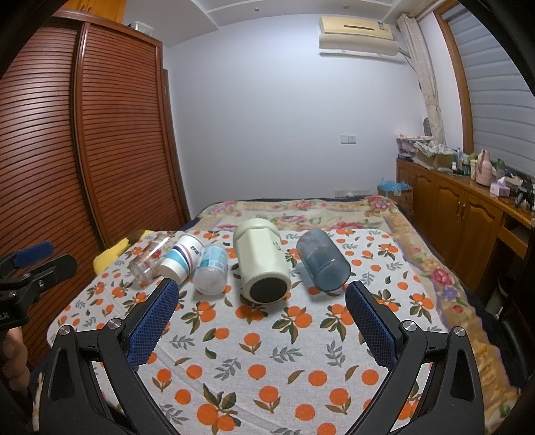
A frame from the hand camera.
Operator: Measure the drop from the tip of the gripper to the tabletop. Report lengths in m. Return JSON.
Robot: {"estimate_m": 0.15}
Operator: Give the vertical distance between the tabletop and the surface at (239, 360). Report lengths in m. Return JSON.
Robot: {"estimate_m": 0.00}
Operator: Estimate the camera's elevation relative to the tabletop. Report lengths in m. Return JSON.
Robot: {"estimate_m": 0.23}
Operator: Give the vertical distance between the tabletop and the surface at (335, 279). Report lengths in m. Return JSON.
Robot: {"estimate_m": 0.03}
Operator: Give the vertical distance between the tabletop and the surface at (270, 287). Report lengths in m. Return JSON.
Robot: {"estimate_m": 0.04}
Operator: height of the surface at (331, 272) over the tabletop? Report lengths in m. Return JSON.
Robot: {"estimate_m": 0.04}
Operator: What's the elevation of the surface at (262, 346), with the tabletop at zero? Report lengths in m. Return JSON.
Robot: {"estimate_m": 0.00}
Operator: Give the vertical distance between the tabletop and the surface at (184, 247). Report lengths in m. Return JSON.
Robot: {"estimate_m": 0.06}
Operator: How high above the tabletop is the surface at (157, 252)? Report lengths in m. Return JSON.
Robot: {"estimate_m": 0.05}
